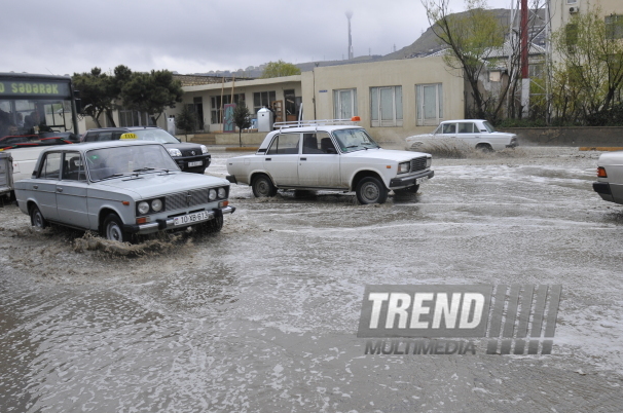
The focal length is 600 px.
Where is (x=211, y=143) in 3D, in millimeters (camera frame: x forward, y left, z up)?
(38461, 6402, 4041)

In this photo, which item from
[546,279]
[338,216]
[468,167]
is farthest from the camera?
[468,167]

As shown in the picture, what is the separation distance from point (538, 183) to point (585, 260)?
739 centimetres

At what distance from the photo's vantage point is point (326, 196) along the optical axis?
1343 cm

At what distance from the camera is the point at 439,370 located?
4271 millimetres

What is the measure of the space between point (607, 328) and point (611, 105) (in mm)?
23424

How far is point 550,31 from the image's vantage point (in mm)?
28527

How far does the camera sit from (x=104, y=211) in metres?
8.37

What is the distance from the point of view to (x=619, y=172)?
895 centimetres

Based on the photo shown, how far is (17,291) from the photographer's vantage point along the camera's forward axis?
6940 mm

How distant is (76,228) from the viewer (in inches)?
355

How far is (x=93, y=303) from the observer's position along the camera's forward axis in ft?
20.5

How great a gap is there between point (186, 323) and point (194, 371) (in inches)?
43.6

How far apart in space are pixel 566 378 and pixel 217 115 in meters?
41.1

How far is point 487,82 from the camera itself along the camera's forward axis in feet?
104

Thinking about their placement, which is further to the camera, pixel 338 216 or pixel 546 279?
pixel 338 216

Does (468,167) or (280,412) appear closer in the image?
(280,412)

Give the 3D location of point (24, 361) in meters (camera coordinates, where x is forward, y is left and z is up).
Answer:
(4.83, 2.30, -1.24)

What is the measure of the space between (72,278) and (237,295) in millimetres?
2342

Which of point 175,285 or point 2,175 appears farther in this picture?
point 2,175

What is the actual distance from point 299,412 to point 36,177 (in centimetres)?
779

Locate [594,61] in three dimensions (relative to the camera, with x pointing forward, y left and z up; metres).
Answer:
(24.93, -11.85, 6.08)

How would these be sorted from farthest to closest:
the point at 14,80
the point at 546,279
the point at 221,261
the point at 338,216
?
1. the point at 14,80
2. the point at 338,216
3. the point at 221,261
4. the point at 546,279
